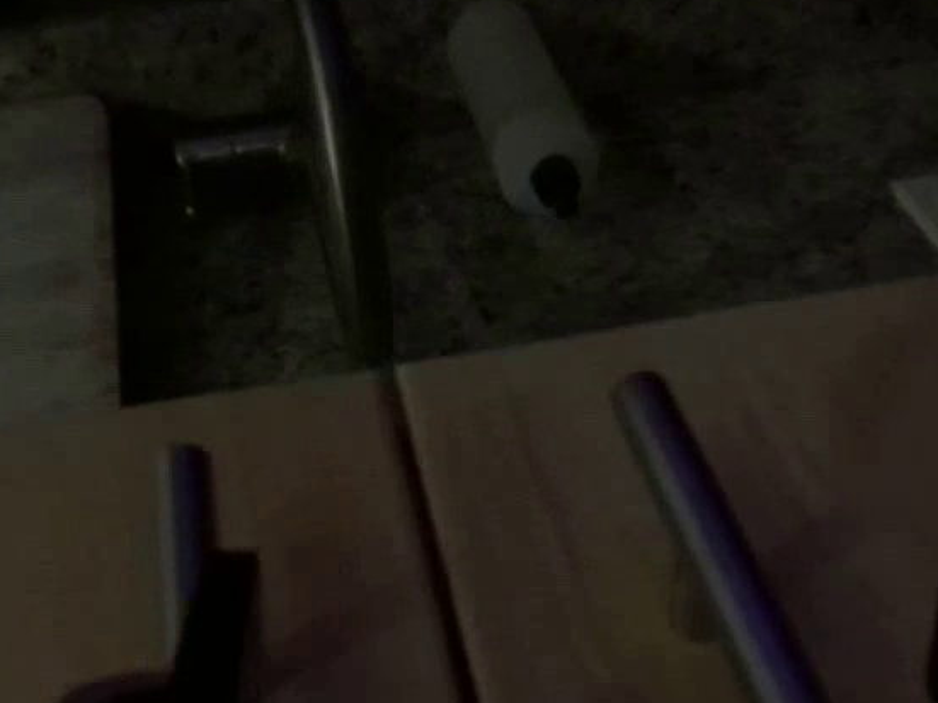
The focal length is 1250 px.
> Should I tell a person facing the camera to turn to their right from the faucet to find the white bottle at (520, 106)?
No
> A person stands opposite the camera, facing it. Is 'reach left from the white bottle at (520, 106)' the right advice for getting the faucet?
No
